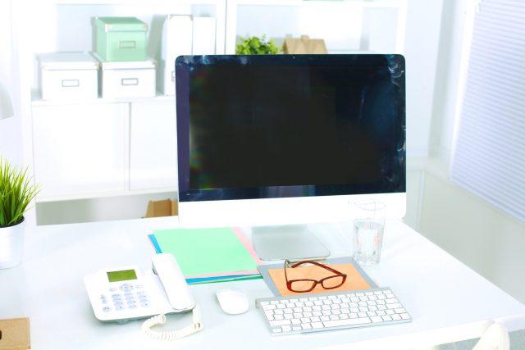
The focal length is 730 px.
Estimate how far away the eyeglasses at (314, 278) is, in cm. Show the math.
Edge pixels: (284, 278), (347, 275)
Real size: about 14.5 cm
Apparent size = sqrt((347 - 284)^2 + (278 - 275)^2) = 63 px
Depth = focal length * real size / apparent size = 730 * 14.5 / 63 = 168.0 cm
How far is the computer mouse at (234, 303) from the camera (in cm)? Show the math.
Edge pixels: (217, 301), (249, 301)
Real size: about 6.8 cm
Apparent size = 249 - 217 = 32 px
Depth = focal length * real size / apparent size = 730 * 6.8 / 32 = 155.1 cm
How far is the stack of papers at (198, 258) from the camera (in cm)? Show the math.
Edge pixels: (156, 252), (253, 250)
Real size: about 24.6 cm
Apparent size = sqrt((253 - 156)^2 + (252 - 250)^2) = 97 px
Depth = focal length * real size / apparent size = 730 * 24.6 / 97 = 185.1 cm
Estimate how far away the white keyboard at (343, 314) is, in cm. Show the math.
Edge pixels: (263, 319), (403, 306)
Real size: about 30.0 cm
Apparent size = sqrt((403 - 263)^2 + (319 - 306)^2) = 141 px
Depth = focal length * real size / apparent size = 730 * 30.0 / 141 = 155.3 cm
